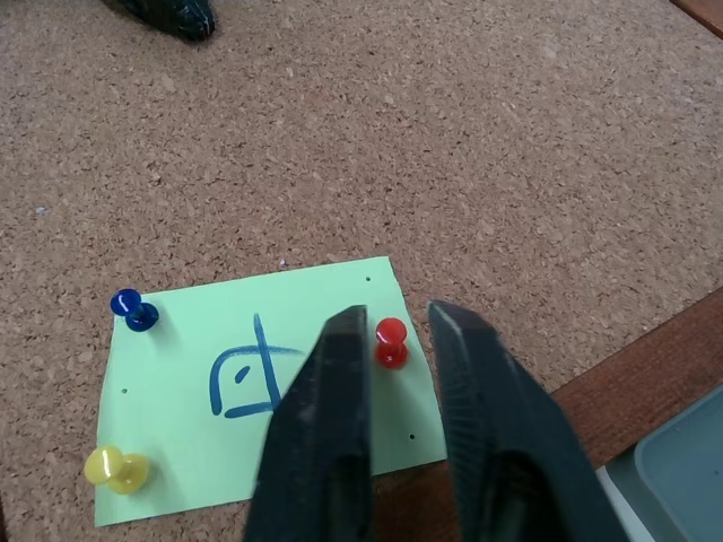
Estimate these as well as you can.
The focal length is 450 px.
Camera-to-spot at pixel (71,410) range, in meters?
0.103 metres.
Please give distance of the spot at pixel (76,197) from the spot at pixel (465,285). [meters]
0.115 metres.
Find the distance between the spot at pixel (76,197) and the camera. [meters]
0.129 metres.
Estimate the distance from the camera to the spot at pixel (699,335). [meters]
0.111 metres.
